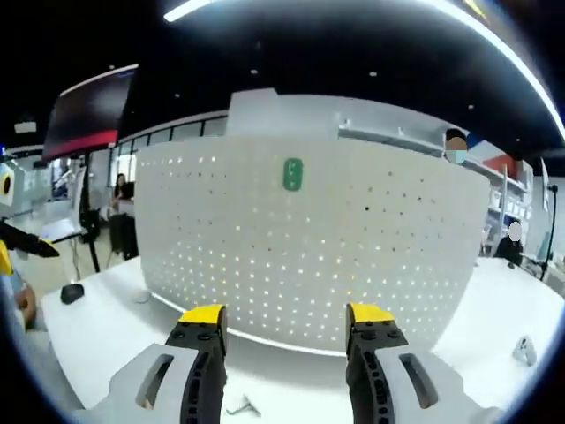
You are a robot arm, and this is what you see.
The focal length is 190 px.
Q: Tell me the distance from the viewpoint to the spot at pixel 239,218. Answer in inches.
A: Close to 10.8 in.
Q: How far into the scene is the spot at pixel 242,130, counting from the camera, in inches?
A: Estimated at 105.0 in.
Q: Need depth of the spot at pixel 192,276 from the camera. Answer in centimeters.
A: The camera is 32.0 cm from the spot at pixel 192,276.
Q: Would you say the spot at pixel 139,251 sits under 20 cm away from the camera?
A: no
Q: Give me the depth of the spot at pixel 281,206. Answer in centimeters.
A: Close to 25.7 cm.
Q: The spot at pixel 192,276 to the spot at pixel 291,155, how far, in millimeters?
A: It's about 285 mm.
